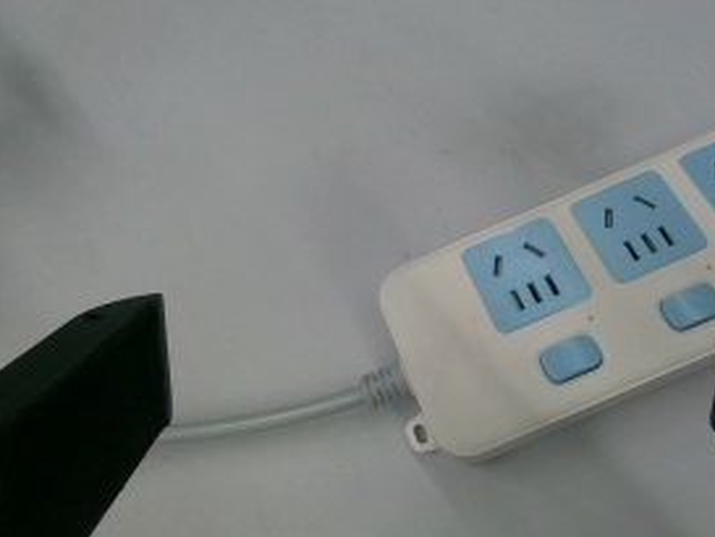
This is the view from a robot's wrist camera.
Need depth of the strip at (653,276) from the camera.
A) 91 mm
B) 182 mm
B) 182 mm
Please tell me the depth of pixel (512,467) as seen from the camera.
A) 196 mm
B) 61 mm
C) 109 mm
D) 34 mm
A) 196 mm
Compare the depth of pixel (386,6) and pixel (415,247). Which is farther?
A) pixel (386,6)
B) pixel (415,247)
A) pixel (386,6)
